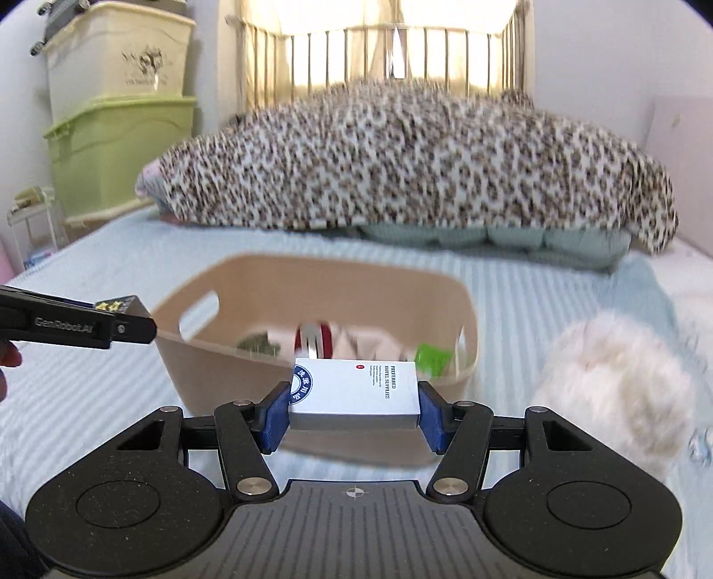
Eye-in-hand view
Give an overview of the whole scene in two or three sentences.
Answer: A black gripper with blue finger pads holds a small white box in front of an open beige bin containing several small items. The bin sits on a bed with a light blue striped cover, with a fluffy white object to the right and a leopard-print blanket behind. Stacked storage containers stand at the back left, and a curtained window is in the background.
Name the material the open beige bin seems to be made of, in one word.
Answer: Plastic
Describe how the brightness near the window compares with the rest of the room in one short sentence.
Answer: The window area is very bright and washed out, while the rest of the room is more evenly lit.
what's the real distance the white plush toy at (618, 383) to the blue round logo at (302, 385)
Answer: roughly 26.1 centimetres
